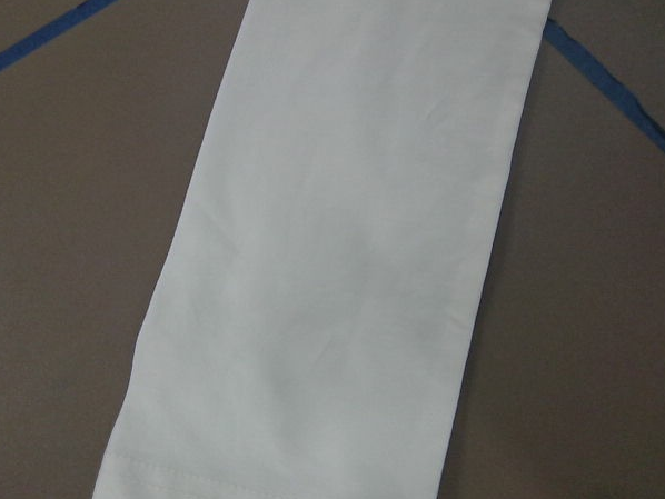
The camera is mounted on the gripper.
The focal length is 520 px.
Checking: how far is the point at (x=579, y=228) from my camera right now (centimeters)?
20.3
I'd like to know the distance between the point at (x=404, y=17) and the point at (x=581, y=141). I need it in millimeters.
95
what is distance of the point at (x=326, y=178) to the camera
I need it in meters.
0.216
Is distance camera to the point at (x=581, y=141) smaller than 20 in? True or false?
True.
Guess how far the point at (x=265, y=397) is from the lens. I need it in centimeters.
19.2
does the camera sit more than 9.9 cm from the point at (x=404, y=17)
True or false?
True.
